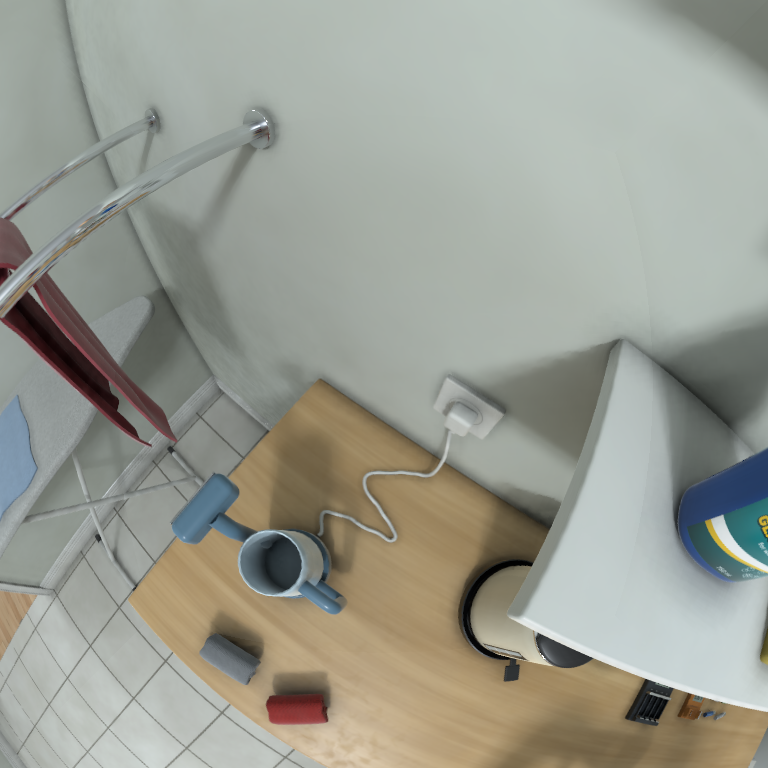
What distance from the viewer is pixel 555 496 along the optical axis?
0.458 m

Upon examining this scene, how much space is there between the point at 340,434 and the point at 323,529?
0.175m

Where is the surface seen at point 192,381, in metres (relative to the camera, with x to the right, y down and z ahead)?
(-0.889, -0.012, 1.419)

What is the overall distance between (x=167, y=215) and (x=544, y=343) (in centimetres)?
75.3

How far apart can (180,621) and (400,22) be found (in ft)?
2.596

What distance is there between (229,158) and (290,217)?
126 mm

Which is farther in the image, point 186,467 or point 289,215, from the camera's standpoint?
point 186,467

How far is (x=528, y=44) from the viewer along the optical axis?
0.380ft

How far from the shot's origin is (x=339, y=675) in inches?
15.79

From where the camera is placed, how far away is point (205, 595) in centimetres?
44.4

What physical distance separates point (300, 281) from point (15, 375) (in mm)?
1017

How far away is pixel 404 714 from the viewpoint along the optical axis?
1.208ft

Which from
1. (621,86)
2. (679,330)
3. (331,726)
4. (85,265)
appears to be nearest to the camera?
(621,86)

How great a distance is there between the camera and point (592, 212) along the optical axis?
0.178m

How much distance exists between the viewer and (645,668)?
10.5 centimetres

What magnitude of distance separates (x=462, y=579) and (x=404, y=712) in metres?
0.259

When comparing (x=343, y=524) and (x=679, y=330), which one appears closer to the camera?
(x=679, y=330)

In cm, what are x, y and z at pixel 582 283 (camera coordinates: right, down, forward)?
(15.0, -7.6, 22.1)

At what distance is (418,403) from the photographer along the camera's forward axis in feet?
1.673

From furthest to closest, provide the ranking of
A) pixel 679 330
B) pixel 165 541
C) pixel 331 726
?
1. pixel 165 541
2. pixel 331 726
3. pixel 679 330

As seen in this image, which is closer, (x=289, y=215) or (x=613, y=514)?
(x=613, y=514)

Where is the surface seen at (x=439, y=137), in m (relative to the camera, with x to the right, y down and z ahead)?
(0.040, -0.180, 0.202)

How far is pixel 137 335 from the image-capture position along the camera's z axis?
0.712m
